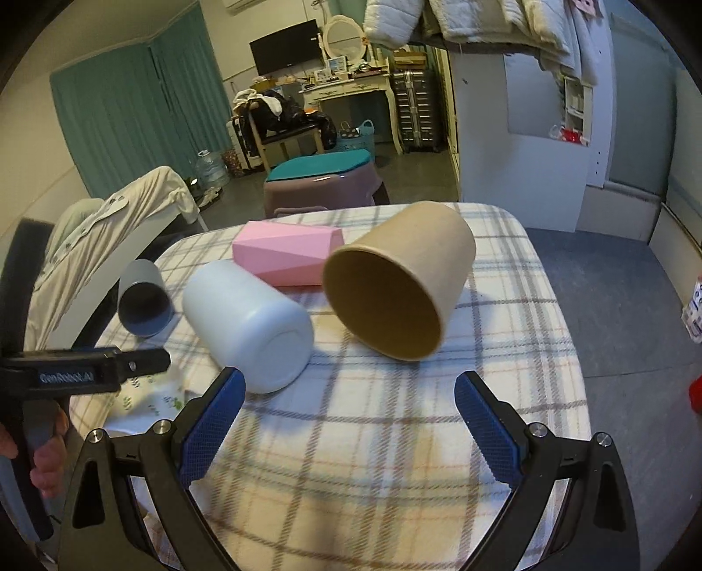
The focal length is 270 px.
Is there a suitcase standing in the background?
Yes, there is.
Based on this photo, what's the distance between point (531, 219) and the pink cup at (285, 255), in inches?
Approx. 48.0in
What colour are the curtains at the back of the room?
Teal green
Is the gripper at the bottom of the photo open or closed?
The gripper is open, with its two jaws spread apart.
